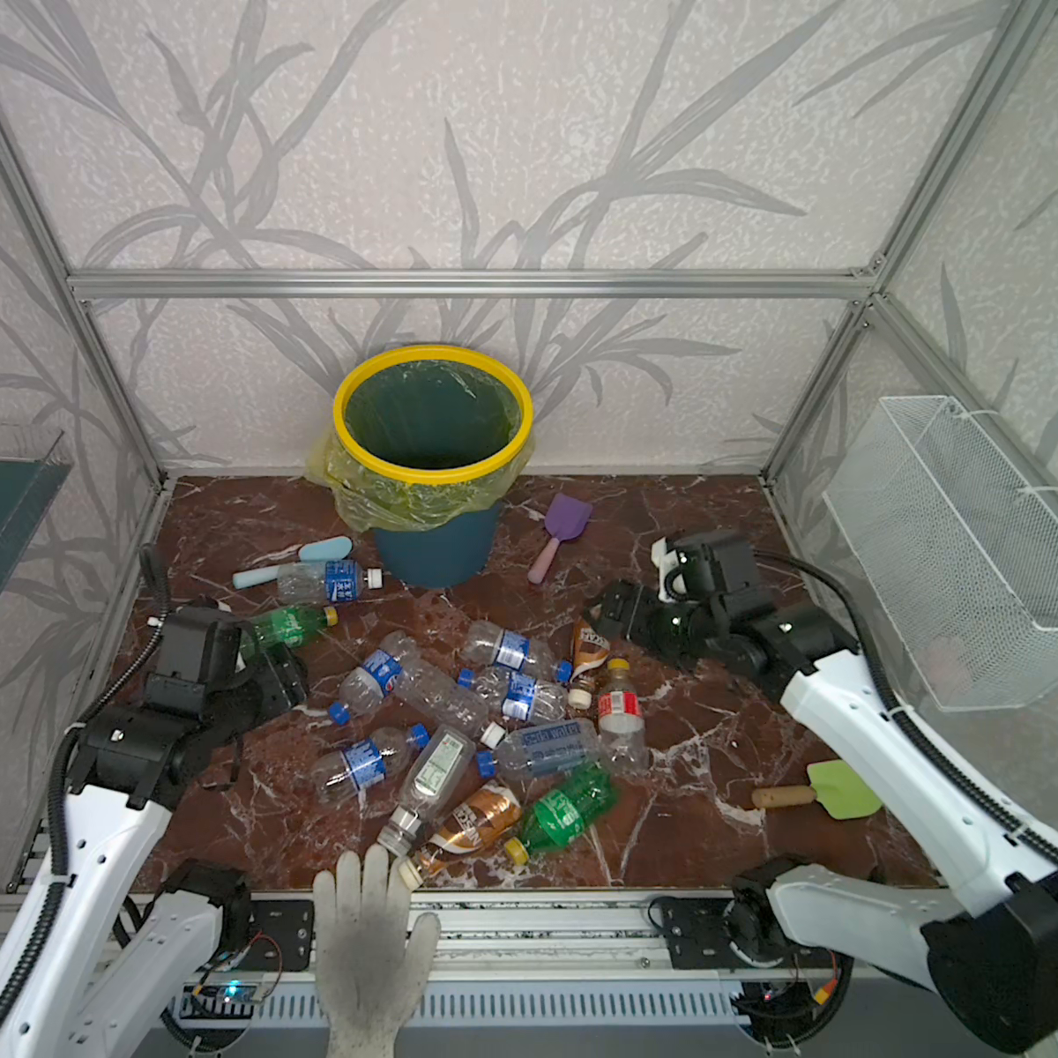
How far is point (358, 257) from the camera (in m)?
0.957
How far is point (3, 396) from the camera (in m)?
0.860
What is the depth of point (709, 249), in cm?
96.1
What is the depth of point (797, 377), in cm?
113.3
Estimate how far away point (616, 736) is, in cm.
89.6
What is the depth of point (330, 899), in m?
0.776
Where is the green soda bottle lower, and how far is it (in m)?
(559, 821), 0.782 m
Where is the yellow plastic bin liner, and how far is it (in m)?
(373, 502), 0.879 m
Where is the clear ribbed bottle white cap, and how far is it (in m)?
(429, 691), 0.880 m
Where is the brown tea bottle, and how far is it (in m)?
(490, 815), 0.790 m
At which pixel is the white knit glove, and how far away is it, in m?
(363, 927), 0.755 m
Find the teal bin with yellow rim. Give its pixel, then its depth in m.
(427, 438), 1.075 m
